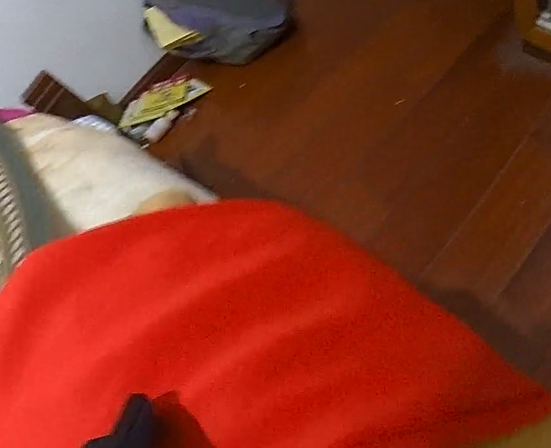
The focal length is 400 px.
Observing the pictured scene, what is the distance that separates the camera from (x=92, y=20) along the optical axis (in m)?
1.064

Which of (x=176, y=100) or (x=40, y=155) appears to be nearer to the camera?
(x=40, y=155)

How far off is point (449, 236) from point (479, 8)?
2.315ft

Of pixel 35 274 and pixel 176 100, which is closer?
pixel 35 274

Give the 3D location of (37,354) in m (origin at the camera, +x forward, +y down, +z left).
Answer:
(0.142, 0.053, 0.102)

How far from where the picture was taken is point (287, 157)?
903mm

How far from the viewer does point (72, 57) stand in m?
1.087

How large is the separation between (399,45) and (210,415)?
1.033 meters

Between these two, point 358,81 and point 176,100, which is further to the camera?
point 176,100

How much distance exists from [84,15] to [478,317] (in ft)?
4.282

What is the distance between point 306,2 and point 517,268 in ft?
3.436

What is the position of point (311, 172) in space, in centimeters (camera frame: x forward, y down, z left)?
(85.5, -11.1, -7.7)

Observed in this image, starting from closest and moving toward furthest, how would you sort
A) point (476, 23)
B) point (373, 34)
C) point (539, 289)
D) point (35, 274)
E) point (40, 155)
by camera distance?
point (35, 274), point (40, 155), point (539, 289), point (476, 23), point (373, 34)

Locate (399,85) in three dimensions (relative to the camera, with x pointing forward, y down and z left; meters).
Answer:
(0.861, -0.328, -0.289)

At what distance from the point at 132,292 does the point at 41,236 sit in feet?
0.426

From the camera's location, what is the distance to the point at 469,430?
91 mm

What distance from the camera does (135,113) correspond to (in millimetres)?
1250

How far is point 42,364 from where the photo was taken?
138 millimetres

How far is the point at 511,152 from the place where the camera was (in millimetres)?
673

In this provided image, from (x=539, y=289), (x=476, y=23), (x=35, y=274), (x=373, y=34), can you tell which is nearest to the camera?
(x=35, y=274)

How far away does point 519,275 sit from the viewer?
1.892ft

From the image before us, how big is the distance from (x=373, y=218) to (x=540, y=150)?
14.84 inches

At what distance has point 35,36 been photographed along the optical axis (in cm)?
97.1
